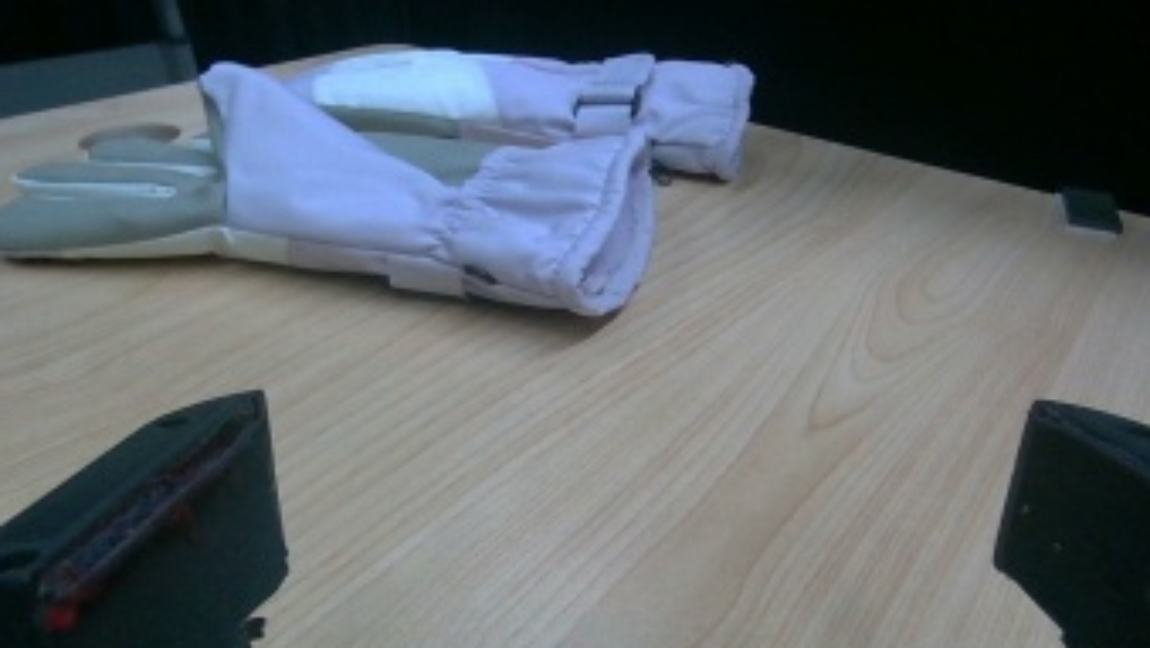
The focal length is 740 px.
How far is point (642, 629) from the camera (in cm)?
15.3
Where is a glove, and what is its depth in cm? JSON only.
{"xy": [442, 93], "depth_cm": 35.7}
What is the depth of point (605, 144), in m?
0.272
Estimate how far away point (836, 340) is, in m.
0.246
